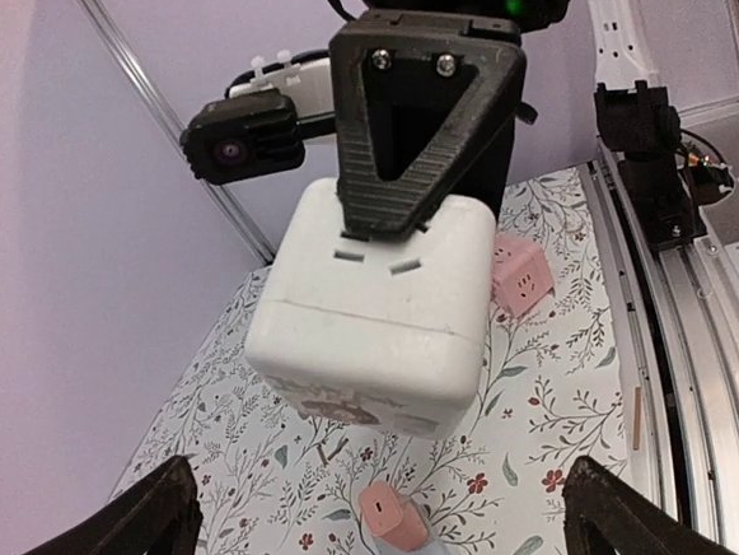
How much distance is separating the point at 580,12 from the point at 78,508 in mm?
1071

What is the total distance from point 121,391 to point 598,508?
29.31 inches

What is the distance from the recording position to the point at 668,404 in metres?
0.291

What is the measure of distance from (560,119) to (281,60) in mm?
583

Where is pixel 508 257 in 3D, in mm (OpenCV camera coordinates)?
(140, -20, 424)

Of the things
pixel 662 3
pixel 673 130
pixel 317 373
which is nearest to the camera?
pixel 317 373

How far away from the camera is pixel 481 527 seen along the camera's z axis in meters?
0.286

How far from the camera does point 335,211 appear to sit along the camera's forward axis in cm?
11.4

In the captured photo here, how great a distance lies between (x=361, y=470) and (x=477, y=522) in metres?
0.134

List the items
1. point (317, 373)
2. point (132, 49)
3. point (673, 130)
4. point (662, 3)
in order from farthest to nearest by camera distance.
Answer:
point (132, 49) → point (662, 3) → point (673, 130) → point (317, 373)

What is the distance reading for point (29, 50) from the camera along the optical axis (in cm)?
55.7

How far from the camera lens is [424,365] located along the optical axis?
0.298ft

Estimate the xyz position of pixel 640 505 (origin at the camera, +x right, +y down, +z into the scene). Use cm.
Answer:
(5.3, 4.5, 6.5)

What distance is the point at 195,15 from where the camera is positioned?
2.158 ft

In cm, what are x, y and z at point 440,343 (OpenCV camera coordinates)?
(1.5, 1.4, 9.3)

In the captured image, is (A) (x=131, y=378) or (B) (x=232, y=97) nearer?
(B) (x=232, y=97)

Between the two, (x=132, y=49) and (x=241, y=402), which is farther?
(x=132, y=49)

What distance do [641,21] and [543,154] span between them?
34.9cm

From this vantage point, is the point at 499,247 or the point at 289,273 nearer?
the point at 289,273

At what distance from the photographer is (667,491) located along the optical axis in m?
0.235

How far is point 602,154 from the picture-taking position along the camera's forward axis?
0.603 meters

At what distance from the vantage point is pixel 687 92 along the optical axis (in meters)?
0.509

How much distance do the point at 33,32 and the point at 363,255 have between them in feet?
2.989
